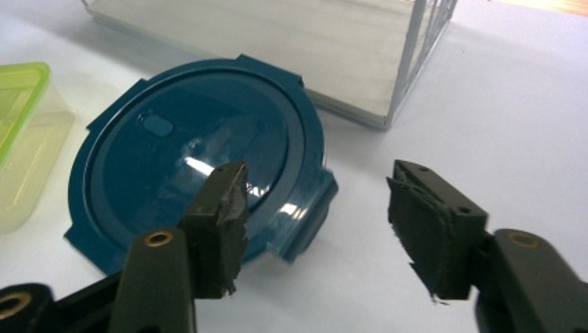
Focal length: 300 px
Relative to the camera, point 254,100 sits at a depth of 7.3 inches.
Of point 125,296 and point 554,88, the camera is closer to point 125,296.
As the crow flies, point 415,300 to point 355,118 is 5.6 inches.
